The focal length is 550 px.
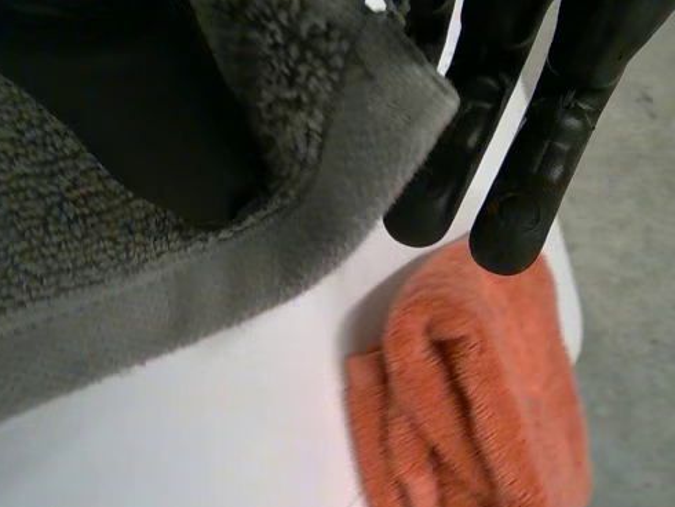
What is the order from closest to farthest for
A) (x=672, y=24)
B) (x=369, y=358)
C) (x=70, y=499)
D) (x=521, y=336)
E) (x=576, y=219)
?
1. (x=70, y=499)
2. (x=369, y=358)
3. (x=521, y=336)
4. (x=672, y=24)
5. (x=576, y=219)

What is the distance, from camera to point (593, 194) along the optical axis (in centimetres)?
57.1

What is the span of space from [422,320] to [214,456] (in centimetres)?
9.5

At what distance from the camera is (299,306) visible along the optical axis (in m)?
0.24

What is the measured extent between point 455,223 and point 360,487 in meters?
0.19

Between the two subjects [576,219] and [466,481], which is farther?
[576,219]

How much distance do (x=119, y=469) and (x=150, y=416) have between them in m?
0.02

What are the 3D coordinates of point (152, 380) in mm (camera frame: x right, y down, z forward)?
(-62, 42, 180)

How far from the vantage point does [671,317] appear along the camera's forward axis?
0.57 metres

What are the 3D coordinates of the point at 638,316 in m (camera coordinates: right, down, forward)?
(0.327, 0.068, 0.585)

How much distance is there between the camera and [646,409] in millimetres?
612

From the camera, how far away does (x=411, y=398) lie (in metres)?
0.23

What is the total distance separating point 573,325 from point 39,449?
551 millimetres

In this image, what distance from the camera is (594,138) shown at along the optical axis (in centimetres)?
55.2

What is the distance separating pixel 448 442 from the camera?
0.22 meters

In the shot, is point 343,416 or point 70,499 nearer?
point 70,499

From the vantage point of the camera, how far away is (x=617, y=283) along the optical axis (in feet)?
1.92
